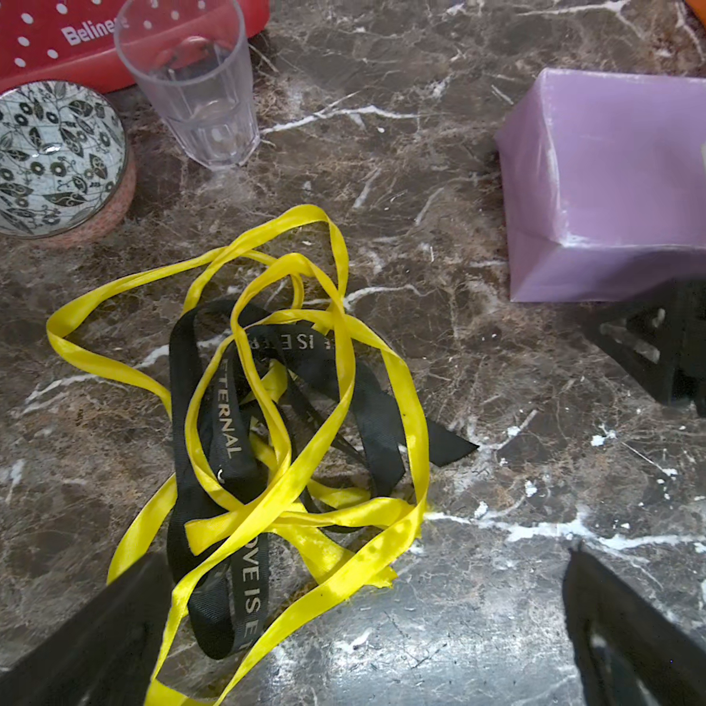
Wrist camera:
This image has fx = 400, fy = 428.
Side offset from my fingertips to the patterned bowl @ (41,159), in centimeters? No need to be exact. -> left 25 centimeters
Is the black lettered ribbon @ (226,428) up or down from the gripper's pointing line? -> down
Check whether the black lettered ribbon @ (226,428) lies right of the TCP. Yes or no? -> no
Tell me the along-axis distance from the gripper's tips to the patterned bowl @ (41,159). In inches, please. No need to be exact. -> around 11 inches
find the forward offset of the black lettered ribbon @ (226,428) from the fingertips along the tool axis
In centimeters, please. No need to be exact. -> around 15 centimeters
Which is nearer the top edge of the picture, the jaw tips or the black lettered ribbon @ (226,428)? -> the black lettered ribbon @ (226,428)
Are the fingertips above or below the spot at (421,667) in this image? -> above
